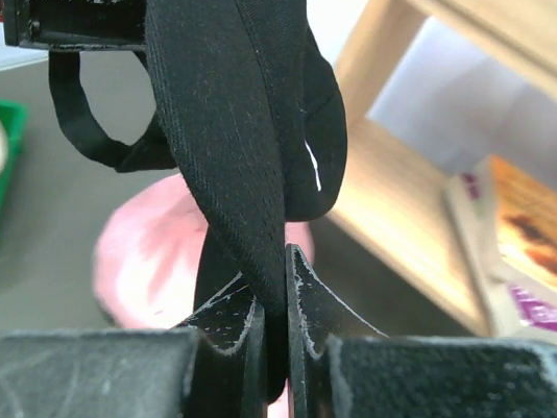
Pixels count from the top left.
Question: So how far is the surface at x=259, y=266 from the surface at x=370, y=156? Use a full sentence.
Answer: As the crow flies, the surface at x=259, y=266 to the surface at x=370, y=156 is 44.2 centimetres.

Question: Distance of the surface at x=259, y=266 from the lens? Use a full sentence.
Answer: In this image, the depth of the surface at x=259, y=266 is roughly 9.6 centimetres.

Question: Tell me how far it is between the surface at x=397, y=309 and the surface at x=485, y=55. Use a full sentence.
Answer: Between the surface at x=397, y=309 and the surface at x=485, y=55, the distance is 39.4 centimetres.

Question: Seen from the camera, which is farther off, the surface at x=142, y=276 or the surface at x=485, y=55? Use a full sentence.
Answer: Comparing the surface at x=142, y=276 with the surface at x=485, y=55, the object at greater depth is the surface at x=485, y=55.

